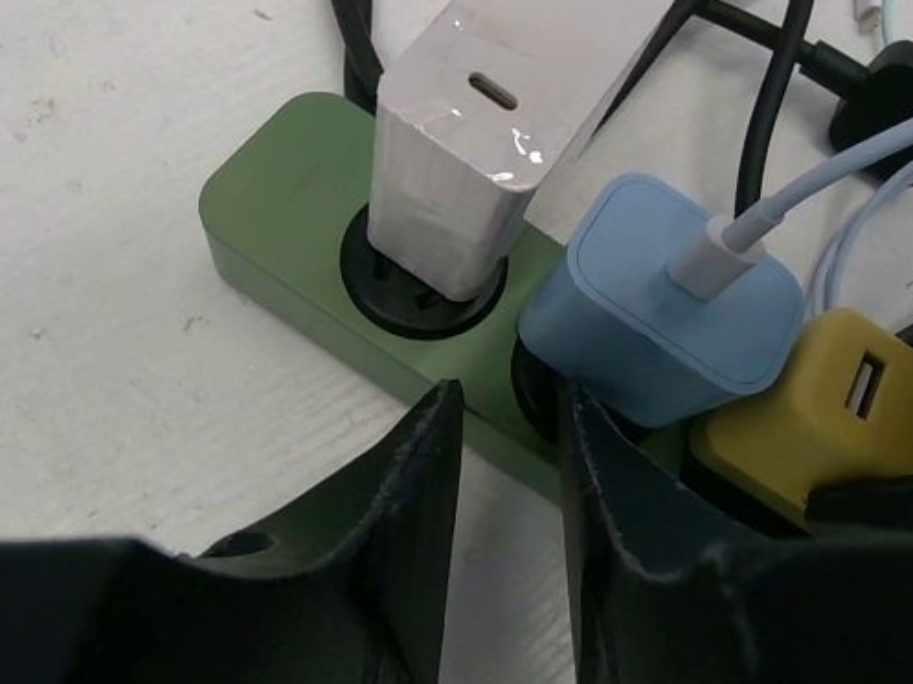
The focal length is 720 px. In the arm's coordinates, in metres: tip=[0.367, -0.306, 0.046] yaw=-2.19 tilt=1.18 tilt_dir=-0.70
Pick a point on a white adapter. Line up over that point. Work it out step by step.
White adapter: at (500, 92)
Where the gripper would land: (509, 395)
Gap right in the picture ≈ -0.010 m
Gap up in the picture ≈ 0.037 m
Picture right, in the arm's axes = (cos(yaw), sin(yaw)) = (cos(-2.19), sin(-2.19)) = (-0.580, -0.814)
Picture up, in the arm's axes = (-sin(yaw), cos(yaw)) = (0.814, -0.580)
Move = gap right × picture right + gap up × picture up = -0.010 × (-0.580, -0.814) + 0.037 × (0.814, -0.580) = (0.036, -0.013) m
Goal = tip + move = (0.367, -0.306) + (0.036, -0.013) = (0.403, -0.319) m
Distance to move = √(0.036² + (-0.013)²) = 0.038 m
Lined up before the move (within 0.02 m)? 0.038 ≥ 0.02, so no
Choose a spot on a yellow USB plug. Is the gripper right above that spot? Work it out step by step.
Yellow USB plug: at (856, 407)
Where the gripper would land: (509, 395)
Gap right in the picture ≈ 0.055 m
Gap up in the picture ≈ -0.008 m
Picture right, in the arm's axes = (cos(yaw), sin(yaw)) = (cos(-2.19), sin(-2.19)) = (-0.580, -0.814)
Picture up, in the arm's axes = (-sin(yaw), cos(yaw)) = (0.814, -0.580)
Move = gap right × picture right + gap up × picture up = 0.055 × (-0.580, -0.814) + (-0.008) × (0.814, -0.580) = (-0.038, -0.040) m
Goal = tip + move = (0.367, -0.306) + (-0.038, -0.040) = (0.329, -0.346) m
Distance to move = √((-0.038)² + (-0.040)²) = 0.055 m
Lined up (within 0.02 m)? 0.055 ≥ 0.02, so no
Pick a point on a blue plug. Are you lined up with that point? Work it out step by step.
Blue plug: at (664, 355)
Where the gripper would land: (509, 395)
Gap right in the picture ≈ 0.020 m
Gap up in the picture ≈ 0.001 m
Picture right, in the arm's axes = (cos(yaw), sin(yaw)) = (cos(-2.19), sin(-2.19)) = (-0.580, -0.814)
Picture up, in the arm's axes = (-sin(yaw), cos(yaw)) = (0.814, -0.580)
Move = gap right × picture right + gap up × picture up = 0.020 × (-0.580, -0.814) + 0.001 × (0.814, -0.580) = (-0.011, -0.017) m
Goal = tip + move = (0.367, -0.306) + (-0.011, -0.017) = (0.356, -0.323) m
Distance to move = √((-0.011)² + (-0.017)²) = 0.02025 m
Lined up (within 0.02 m)? 0.02025 ≥ 0.02, so no
